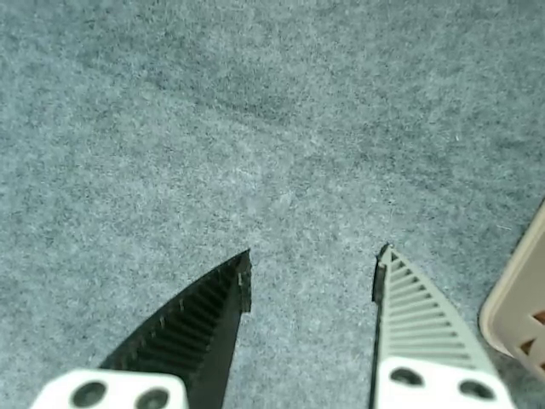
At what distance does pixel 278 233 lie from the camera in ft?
0.64

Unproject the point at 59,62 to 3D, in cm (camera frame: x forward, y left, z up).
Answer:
(18.8, 10.3, 6.9)

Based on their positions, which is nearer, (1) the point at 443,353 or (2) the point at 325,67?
(1) the point at 443,353

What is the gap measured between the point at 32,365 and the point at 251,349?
122 millimetres

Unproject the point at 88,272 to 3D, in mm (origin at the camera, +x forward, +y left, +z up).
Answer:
(203, 96, -36)

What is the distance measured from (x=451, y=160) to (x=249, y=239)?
0.11 metres

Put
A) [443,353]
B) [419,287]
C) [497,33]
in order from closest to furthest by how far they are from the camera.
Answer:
[443,353]
[419,287]
[497,33]

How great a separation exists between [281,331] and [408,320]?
0.376ft

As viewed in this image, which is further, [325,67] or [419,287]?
[325,67]

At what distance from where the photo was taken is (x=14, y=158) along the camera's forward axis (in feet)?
0.64

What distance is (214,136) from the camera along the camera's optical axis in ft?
0.62

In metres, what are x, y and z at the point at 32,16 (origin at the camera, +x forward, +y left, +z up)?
(0.185, 0.115, 0.090)

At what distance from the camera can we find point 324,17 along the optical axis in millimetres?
179

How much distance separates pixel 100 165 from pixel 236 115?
0.07 metres

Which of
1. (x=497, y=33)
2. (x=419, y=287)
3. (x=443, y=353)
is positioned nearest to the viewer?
(x=443, y=353)

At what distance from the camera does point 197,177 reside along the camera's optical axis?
193 millimetres

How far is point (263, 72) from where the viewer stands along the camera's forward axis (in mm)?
184

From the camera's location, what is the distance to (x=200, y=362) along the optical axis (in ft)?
0.27

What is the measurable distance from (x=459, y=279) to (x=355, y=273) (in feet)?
0.17

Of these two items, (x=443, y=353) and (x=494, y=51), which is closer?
(x=443, y=353)

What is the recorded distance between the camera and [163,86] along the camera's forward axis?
0.19 metres

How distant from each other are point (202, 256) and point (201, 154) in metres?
0.05

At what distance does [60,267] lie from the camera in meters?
0.20
